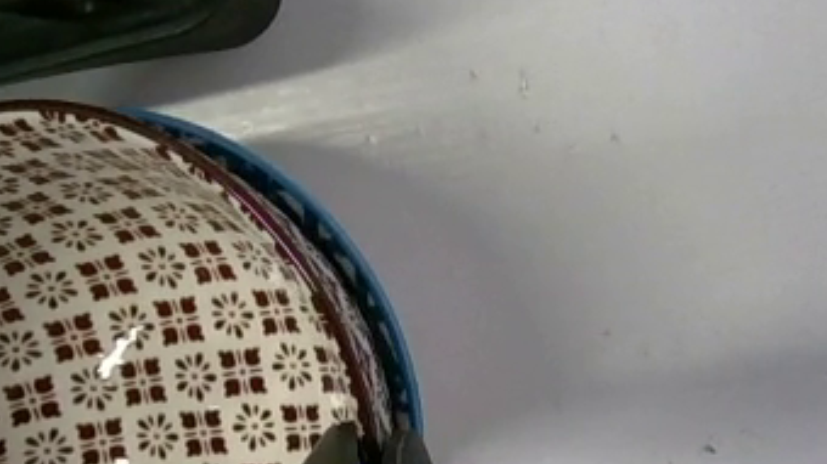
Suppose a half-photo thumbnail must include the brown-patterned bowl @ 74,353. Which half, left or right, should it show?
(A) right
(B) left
(B) left
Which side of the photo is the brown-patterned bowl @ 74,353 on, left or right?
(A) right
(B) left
(B) left
